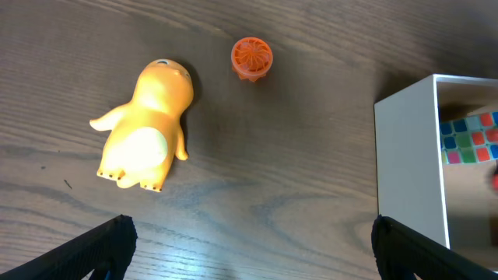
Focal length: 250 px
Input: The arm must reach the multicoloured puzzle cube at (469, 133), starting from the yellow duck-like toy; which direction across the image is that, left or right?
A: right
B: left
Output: A: right
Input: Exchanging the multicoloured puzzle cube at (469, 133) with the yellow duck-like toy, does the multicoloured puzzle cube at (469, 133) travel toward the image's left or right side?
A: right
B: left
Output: B: left
